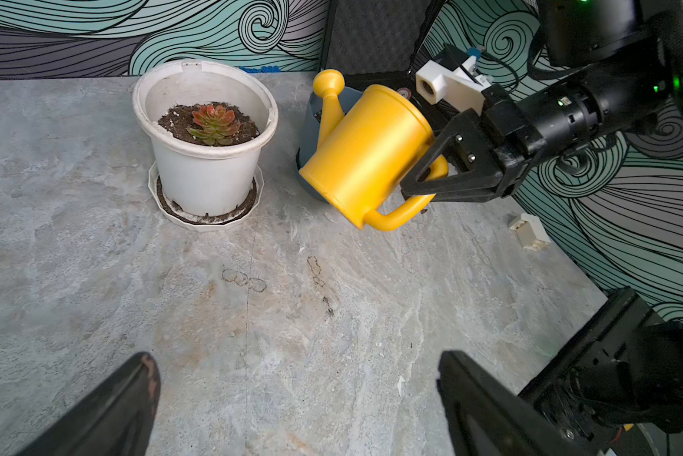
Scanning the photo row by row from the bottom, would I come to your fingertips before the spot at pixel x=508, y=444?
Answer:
No.
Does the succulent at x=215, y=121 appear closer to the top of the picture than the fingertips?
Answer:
Yes.
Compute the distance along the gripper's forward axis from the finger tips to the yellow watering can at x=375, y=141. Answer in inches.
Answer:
About 8.5 inches.
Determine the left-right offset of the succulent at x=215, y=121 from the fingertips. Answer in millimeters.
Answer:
Left: 106 millimeters.
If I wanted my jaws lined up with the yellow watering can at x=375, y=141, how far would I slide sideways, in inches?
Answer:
Right: 2.9 inches.
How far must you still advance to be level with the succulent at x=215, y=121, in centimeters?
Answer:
About 31.3 centimeters.
